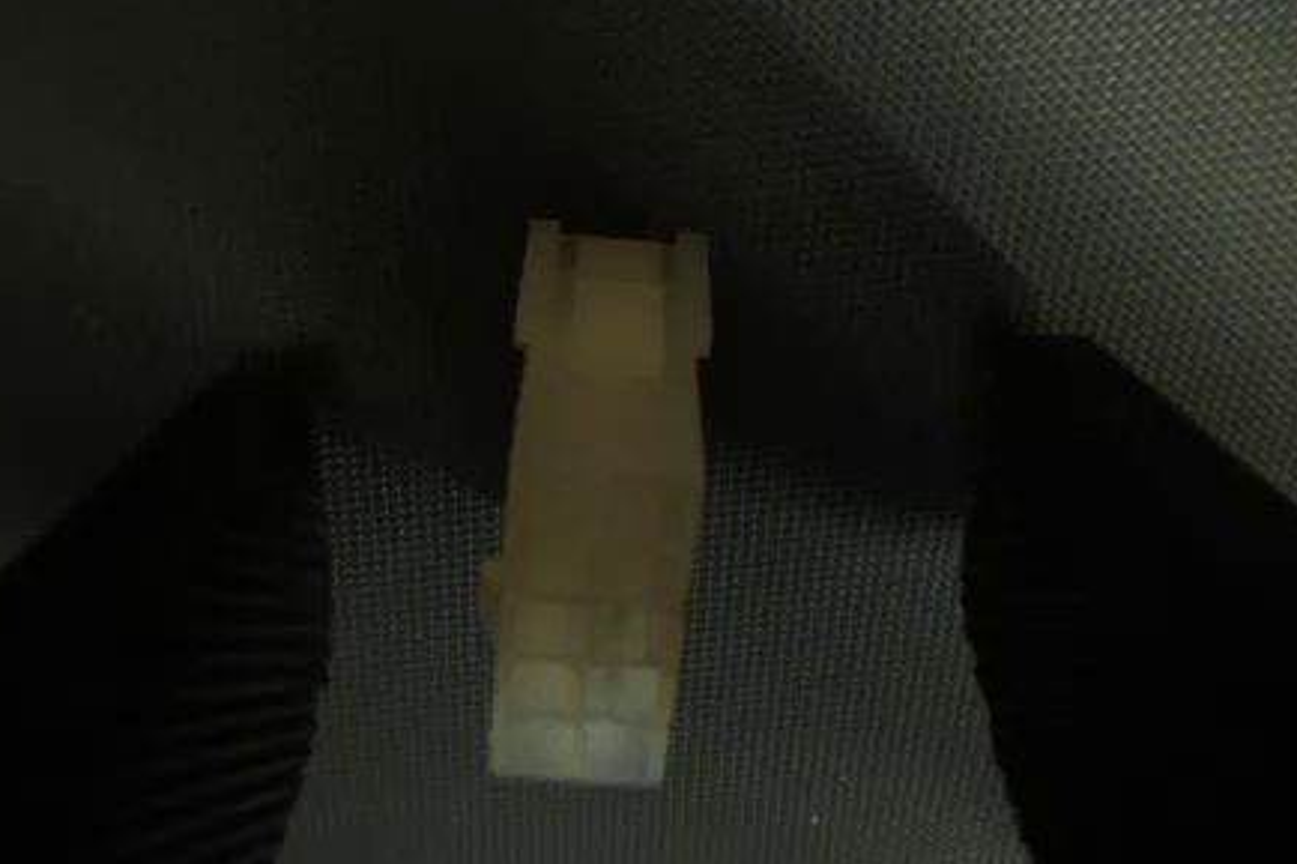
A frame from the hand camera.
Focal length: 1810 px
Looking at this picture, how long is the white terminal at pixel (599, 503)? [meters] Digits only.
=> 0.035
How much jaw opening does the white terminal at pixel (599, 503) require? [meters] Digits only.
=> 0.011
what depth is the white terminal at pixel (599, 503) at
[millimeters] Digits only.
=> 107
